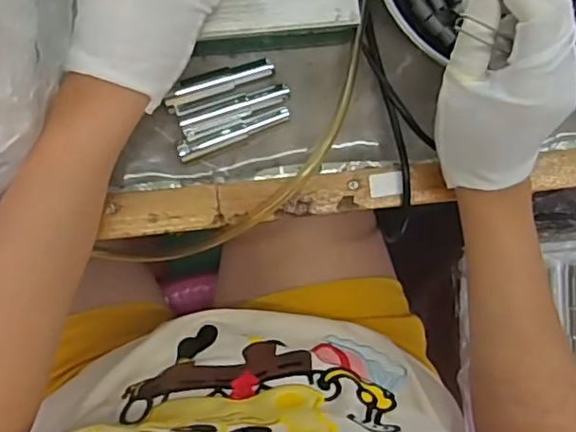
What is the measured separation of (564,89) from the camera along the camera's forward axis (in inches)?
13.12

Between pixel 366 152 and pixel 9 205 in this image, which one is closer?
pixel 9 205

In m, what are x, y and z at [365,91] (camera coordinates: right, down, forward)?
(0.056, -0.090, 0.436)

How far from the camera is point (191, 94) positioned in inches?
16.39

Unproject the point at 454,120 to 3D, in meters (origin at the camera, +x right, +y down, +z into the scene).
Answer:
(0.098, -0.056, 0.357)

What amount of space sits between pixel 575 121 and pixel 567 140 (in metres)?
0.029

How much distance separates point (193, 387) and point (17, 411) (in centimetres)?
11.2

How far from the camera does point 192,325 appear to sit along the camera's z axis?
48.9 centimetres

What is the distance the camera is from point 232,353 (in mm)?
449

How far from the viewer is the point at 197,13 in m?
0.350

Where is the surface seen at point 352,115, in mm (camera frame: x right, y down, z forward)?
(47, -73, 440)

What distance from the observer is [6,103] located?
1.024ft

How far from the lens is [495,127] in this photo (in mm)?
343

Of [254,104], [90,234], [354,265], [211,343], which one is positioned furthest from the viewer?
[354,265]

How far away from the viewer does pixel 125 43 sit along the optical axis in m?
0.333

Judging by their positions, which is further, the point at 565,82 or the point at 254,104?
the point at 254,104

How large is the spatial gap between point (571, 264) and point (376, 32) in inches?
14.56

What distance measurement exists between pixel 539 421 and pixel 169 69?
331mm

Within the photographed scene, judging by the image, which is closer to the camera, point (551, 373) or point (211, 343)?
point (551, 373)

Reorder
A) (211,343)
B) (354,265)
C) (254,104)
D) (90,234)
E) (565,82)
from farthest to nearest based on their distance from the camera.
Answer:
(354,265) → (211,343) → (254,104) → (90,234) → (565,82)

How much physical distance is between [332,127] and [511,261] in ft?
0.487

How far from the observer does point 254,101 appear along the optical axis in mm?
422
